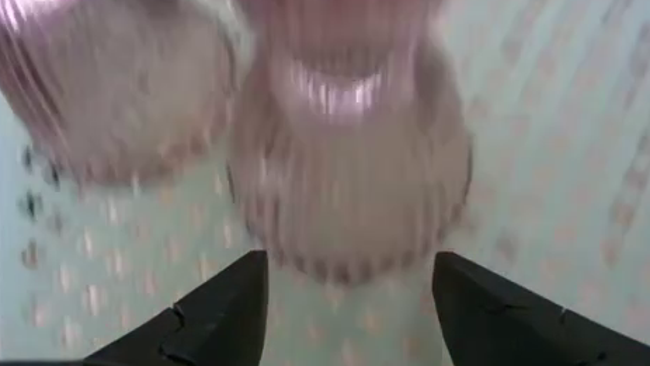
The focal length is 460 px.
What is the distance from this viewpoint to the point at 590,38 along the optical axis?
0.467 feet

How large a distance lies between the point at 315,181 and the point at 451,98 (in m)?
0.05

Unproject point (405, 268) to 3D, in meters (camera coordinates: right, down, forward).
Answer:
(0.022, 0.023, 0.124)

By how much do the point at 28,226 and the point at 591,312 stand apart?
16.0 centimetres

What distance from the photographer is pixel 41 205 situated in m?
0.14

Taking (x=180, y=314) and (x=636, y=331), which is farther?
(x=636, y=331)

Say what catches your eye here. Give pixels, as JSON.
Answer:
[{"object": "pinkish glass cup", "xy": [350, 160]}]

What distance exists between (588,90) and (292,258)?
10.1 centimetres

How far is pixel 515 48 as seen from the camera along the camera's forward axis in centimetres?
14.3

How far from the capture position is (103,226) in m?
0.13

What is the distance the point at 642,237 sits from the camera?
0.12 meters

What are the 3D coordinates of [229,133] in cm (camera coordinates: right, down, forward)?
(-2.9, -1.5, 13.7)

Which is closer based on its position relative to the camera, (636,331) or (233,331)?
(233,331)

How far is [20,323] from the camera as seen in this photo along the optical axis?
0.12 meters

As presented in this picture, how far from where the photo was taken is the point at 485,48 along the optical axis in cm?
14.3

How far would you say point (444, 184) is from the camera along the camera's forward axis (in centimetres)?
12.9

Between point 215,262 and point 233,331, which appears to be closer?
point 233,331

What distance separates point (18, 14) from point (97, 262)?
0.221ft
